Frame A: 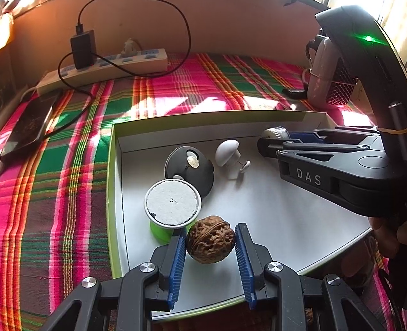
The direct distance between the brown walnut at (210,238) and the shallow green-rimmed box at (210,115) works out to eleven centimetres.
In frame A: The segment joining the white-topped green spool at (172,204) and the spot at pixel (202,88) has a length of twenty-two centimetres.
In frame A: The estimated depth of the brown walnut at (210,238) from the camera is eleven centimetres.
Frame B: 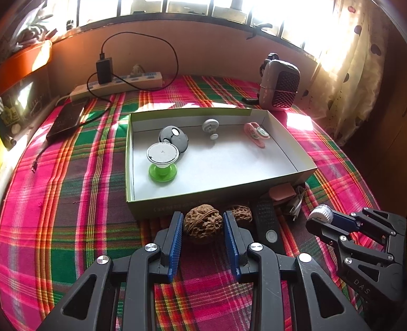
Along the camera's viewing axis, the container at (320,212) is thirteen centimetres out.
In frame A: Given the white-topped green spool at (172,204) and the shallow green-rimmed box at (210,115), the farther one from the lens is the shallow green-rimmed box.
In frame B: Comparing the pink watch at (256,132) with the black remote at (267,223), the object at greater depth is the pink watch.
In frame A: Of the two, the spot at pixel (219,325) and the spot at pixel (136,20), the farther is the spot at pixel (136,20).
